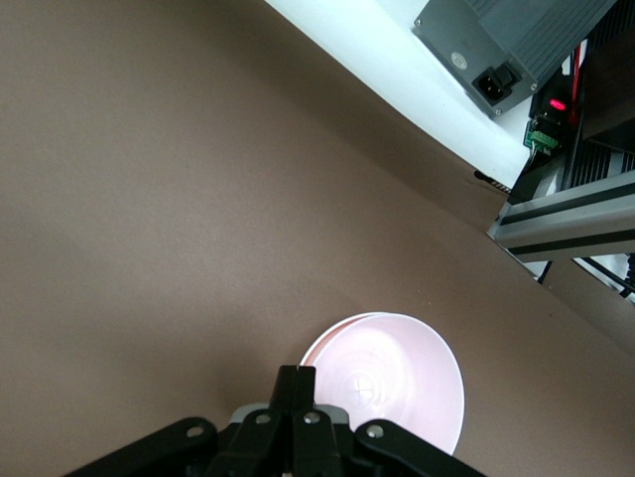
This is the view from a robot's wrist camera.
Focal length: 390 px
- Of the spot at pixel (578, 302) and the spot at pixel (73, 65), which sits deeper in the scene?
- the spot at pixel (578, 302)
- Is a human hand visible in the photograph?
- No.
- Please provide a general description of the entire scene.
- A black gripper extends from the bottom edge of the view over a plain brown surface, beside a round, pale pinkish-white bowl. In the upper right are a grey metal box with a power socket, a glowing red light, some wiring and a slotted metal rail. A bright white area lies behind this equipment at the top.
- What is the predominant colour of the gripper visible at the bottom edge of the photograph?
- Black.
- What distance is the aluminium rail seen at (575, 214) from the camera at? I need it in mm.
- 259 mm
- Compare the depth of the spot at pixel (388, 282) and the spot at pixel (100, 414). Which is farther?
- the spot at pixel (388, 282)
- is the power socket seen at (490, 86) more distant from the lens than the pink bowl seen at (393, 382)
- yes
